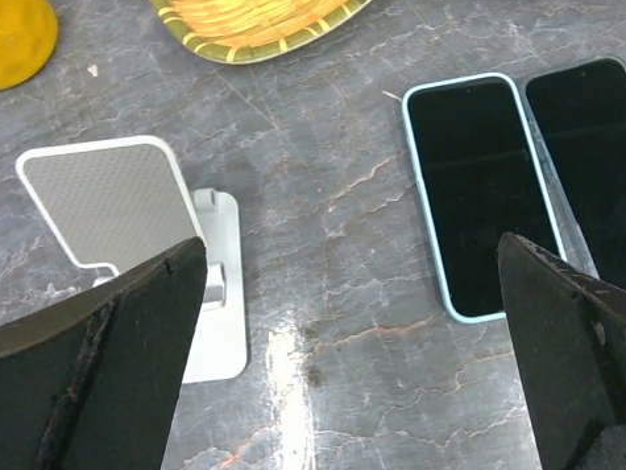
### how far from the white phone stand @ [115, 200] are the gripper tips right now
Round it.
13 centimeters

